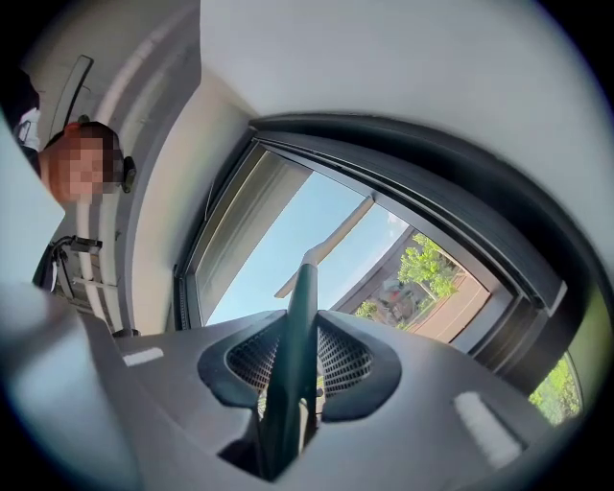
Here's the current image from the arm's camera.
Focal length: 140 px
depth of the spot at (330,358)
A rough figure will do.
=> 84 mm.
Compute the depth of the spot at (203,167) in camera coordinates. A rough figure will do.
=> 512 mm.
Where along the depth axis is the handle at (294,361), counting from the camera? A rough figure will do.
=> 77 mm.
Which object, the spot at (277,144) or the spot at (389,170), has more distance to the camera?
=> The spot at (277,144).
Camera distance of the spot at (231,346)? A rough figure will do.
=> 55 mm.
